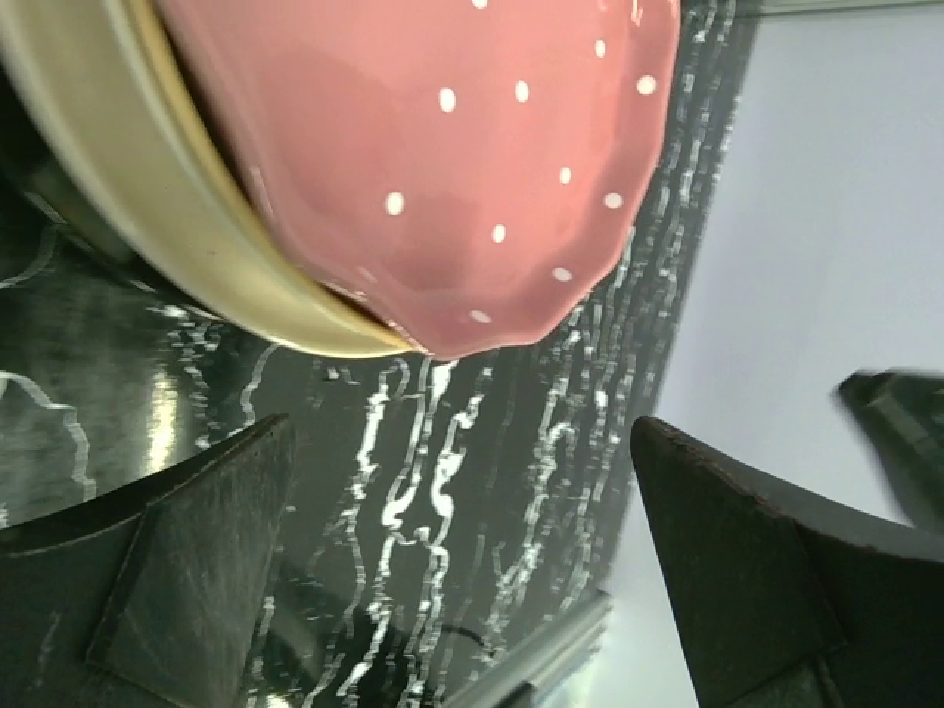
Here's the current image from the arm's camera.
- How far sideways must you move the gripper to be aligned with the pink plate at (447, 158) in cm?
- Maybe 0.6 centimetres left.
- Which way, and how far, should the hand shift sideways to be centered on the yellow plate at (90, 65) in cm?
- Roughly 6.9 centimetres left.
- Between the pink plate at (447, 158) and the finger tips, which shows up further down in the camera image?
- The finger tips are further down in the camera image.
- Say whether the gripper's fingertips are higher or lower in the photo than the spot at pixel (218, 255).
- In the photo, the gripper's fingertips appear lower than the spot at pixel (218, 255).
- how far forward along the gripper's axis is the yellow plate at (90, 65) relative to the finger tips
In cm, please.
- Looks like 2.7 centimetres.
